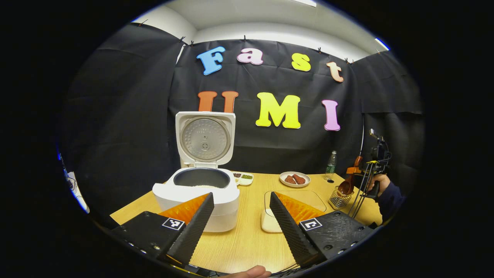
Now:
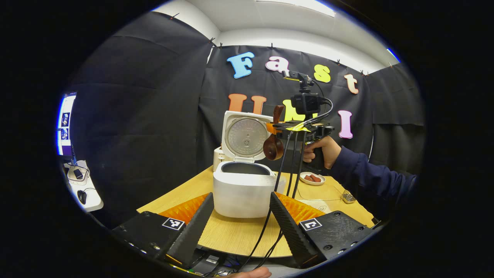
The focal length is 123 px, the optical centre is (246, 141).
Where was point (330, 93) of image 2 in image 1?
[311, 82]
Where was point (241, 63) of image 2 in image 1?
[211, 59]
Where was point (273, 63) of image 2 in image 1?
[245, 55]
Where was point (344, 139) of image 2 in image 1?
[330, 131]
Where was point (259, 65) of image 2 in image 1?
[230, 59]
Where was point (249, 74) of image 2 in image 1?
[219, 69]
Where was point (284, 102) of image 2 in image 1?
[258, 95]
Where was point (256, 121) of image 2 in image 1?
[212, 120]
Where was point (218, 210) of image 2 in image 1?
hidden
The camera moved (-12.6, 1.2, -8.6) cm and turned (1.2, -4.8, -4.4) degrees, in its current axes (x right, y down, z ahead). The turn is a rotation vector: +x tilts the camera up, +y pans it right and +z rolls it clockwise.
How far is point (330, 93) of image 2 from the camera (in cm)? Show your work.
In image 1: (311, 82)
Lens distortion: too large to triangulate
Estimated depth ~ 85.4 cm
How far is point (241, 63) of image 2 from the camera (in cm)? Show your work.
In image 1: (211, 59)
Lens distortion: too large to triangulate
Estimated depth ~ 92.8 cm
